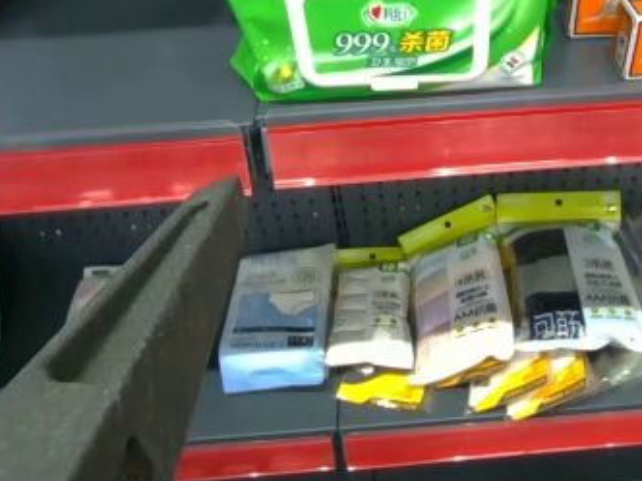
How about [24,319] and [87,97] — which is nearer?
[87,97]

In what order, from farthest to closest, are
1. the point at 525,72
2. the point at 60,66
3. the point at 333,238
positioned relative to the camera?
the point at 333,238, the point at 60,66, the point at 525,72

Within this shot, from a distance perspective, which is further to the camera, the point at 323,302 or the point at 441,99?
the point at 323,302

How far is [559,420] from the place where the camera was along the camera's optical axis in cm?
65.6

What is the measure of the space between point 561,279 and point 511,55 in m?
0.37

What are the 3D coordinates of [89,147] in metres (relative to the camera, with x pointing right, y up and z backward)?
(-0.139, 0.058, -0.426)

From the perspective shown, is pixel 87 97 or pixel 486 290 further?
pixel 486 290

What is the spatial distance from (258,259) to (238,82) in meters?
0.40

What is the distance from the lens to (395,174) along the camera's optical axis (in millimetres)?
400

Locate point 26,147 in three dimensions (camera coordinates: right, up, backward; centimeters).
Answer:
(-17.8, 5.8, -43.2)

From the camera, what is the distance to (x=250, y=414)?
0.74 m

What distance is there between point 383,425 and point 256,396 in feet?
0.49

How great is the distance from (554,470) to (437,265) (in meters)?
0.46

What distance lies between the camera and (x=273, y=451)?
0.72m

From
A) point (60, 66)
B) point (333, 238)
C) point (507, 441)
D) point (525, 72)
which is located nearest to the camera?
point (525, 72)

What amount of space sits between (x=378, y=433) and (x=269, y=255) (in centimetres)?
25.8

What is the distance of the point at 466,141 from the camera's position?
0.39 m

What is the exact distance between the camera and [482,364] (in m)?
0.67

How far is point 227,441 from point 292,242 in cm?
26.2

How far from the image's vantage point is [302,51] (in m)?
0.38

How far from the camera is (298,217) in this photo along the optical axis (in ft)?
2.76

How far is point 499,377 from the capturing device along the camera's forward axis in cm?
66.4

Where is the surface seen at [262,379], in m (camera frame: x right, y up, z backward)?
(-0.061, -0.156, -0.747)
